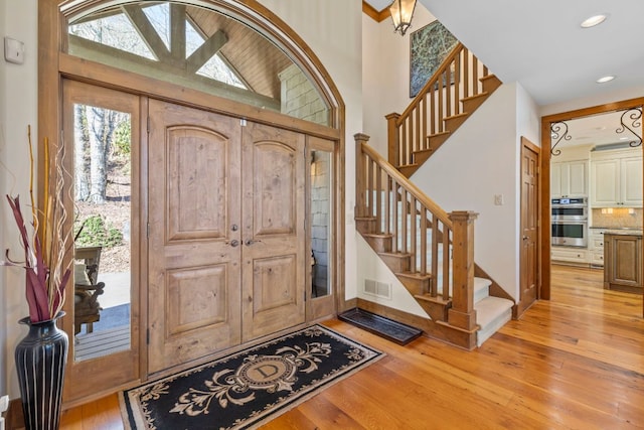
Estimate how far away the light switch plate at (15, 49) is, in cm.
157.9
